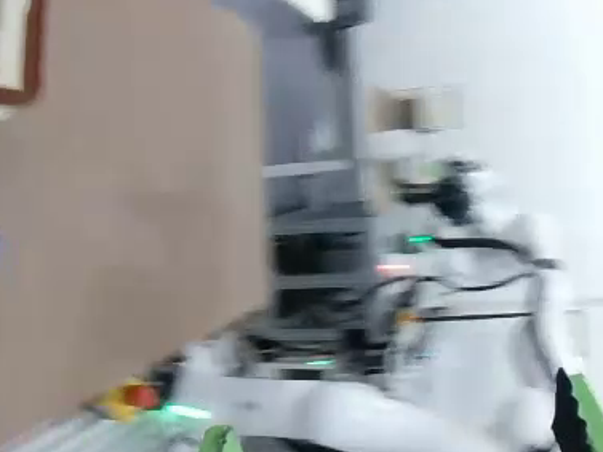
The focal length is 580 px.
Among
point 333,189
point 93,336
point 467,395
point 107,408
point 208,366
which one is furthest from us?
point 333,189

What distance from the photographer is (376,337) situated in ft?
9.05

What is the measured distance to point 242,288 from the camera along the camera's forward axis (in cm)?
112.3

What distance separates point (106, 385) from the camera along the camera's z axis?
2.423 ft

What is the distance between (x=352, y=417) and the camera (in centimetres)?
95.5

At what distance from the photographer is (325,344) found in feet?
9.99

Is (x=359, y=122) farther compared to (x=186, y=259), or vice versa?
(x=359, y=122)

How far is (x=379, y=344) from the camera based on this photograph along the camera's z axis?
2.91 meters

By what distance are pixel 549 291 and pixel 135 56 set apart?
2.695 ft

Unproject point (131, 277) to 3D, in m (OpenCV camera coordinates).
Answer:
(-0.244, 0.071, 0.806)

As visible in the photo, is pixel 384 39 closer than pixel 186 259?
No

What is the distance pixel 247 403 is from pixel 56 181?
0.56 meters

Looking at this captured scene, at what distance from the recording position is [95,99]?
734 mm

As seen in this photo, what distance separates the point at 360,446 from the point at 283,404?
0.16 m

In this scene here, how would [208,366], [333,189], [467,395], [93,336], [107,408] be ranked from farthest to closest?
[333,189] → [467,395] → [208,366] → [107,408] → [93,336]

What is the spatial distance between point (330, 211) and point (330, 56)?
1.76 meters

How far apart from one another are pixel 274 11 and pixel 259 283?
2767 mm

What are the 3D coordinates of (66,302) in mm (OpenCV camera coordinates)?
(-295, 92, 681)

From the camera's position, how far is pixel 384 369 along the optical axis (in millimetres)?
2939

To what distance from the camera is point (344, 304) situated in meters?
2.88

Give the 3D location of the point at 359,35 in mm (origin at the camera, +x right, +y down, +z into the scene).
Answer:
(444, -1552, 4536)

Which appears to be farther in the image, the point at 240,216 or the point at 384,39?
the point at 384,39

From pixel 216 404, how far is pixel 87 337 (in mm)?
401
